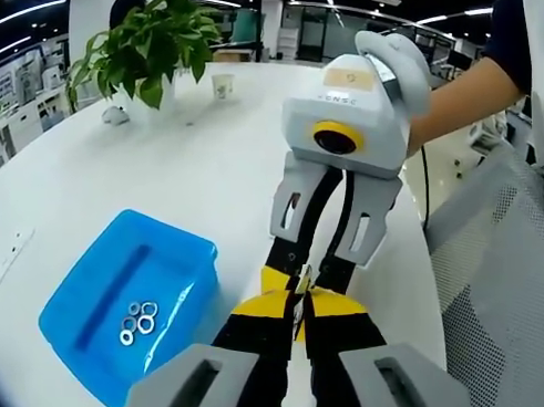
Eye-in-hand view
<question>In terms of distance to the camera, which is greater: pixel (373,134) or pixel (198,241)?</question>
<answer>pixel (198,241)</answer>
<question>Is pixel (191,148) nearer the camera than pixel (379,83) is?</question>
<answer>no</answer>
<question>Now determine: pixel (291,268) or pixel (431,184), which is farther from the camera?</question>
<answer>pixel (431,184)</answer>
<question>What's the z-distance of pixel (304,217) from the camera (mm)? Number only.</question>
<answer>161</answer>
<question>Can you estimate how far pixel (291,268) is from pixel (198,241) (mm)? Number only.</question>
<answer>88</answer>
<question>For the log: distance between pixel (379,83) and pixel (191,148) (mm)? Number only.</question>
<answer>401</answer>
